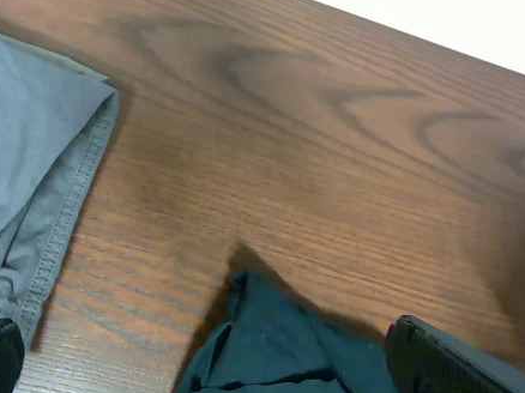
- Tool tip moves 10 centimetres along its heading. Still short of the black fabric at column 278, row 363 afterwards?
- Yes
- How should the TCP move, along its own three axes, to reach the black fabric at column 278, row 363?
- Move the gripper 0.057 metres right, 0.173 metres down and 0.143 metres forward.
